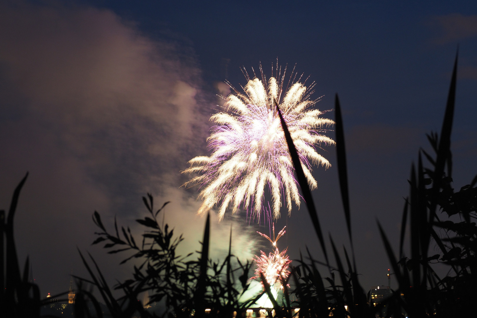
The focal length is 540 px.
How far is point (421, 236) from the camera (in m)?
1.342
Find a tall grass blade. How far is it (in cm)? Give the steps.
Pixel: (444, 141)
Edge pixels: (430, 226), (457, 48)
Size in the image = sqrt((457 - 430)**2 + (226 - 48)**2) = 180 px
True size ~ 42.0 cm
Depth = focal length * true size / size in the image = 540 * 42.0 / 180 = 126.0 cm
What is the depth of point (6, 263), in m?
1.321
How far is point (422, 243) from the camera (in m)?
1.340
